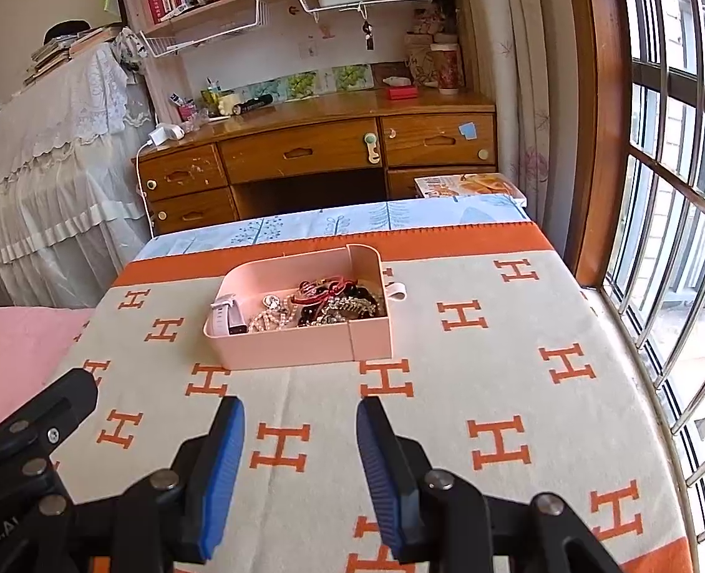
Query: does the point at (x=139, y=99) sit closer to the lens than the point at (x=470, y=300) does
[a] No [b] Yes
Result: [a] No
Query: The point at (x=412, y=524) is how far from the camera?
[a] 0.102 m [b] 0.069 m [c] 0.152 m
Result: [b] 0.069 m
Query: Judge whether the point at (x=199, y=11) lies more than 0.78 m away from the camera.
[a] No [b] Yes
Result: [b] Yes
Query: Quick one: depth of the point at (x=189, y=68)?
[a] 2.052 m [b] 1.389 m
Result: [b] 1.389 m
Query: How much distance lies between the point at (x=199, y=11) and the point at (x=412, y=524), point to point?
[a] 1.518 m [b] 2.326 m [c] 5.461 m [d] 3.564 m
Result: [a] 1.518 m
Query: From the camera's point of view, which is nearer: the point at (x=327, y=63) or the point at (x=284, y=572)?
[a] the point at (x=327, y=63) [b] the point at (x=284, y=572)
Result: [b] the point at (x=284, y=572)
